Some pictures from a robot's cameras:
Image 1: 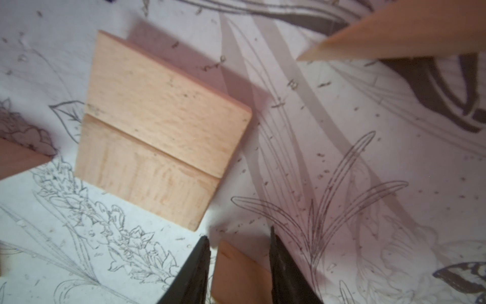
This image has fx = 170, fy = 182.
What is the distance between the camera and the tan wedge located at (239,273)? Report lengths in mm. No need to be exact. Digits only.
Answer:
89
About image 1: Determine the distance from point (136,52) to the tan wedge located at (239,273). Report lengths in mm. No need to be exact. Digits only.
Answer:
103
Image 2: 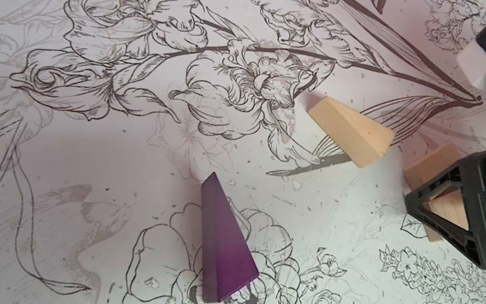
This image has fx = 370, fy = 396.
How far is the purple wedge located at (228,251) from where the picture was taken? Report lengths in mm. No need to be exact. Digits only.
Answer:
206
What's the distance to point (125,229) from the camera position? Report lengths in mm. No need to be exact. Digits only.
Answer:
221
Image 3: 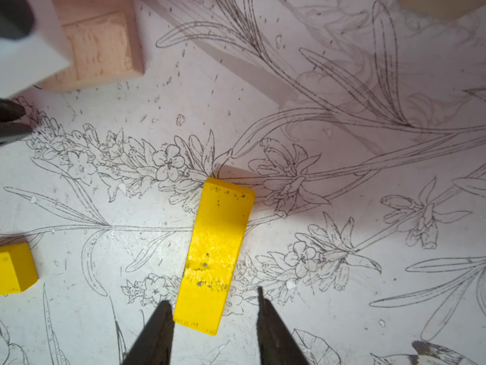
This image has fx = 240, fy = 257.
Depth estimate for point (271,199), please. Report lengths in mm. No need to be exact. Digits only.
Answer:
152
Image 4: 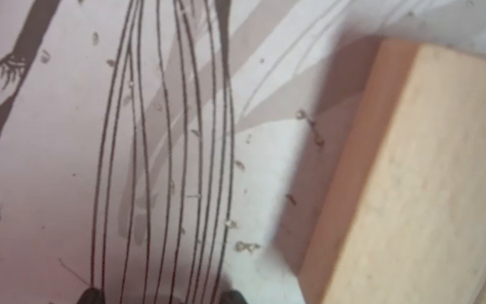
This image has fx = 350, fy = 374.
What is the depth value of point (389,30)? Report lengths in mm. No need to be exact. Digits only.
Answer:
83
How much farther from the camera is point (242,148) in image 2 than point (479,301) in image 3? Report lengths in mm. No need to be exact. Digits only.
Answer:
99
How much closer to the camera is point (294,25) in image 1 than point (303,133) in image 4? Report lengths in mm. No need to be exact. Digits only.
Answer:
23
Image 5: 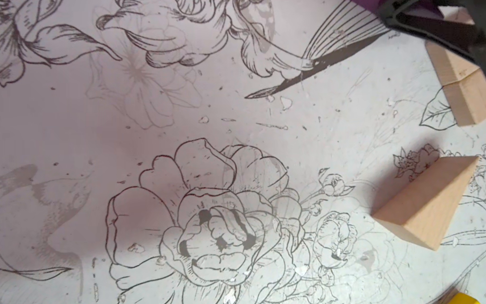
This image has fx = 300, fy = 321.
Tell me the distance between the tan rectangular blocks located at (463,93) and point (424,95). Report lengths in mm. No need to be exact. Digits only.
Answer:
23
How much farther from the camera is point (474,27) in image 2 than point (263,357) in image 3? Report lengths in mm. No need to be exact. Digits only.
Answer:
324
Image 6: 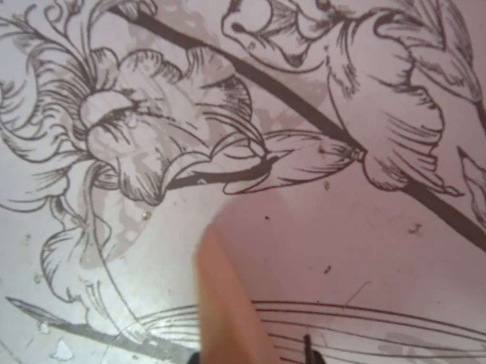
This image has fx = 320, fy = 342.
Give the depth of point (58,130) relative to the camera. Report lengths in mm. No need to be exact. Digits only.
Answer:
99
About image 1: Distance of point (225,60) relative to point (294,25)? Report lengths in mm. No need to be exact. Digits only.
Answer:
29
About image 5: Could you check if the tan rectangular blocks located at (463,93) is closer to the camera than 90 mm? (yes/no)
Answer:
No
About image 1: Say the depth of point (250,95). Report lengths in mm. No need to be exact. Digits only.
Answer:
75
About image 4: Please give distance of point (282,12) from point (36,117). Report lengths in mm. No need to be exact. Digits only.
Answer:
64
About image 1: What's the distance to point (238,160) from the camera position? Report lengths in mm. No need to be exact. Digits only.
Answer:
84
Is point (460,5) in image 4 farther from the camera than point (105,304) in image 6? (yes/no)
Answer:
No
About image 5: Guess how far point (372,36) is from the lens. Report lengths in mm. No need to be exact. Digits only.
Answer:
187
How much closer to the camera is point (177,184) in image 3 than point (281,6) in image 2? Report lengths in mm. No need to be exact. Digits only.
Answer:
161
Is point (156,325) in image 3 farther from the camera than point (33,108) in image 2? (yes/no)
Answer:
No
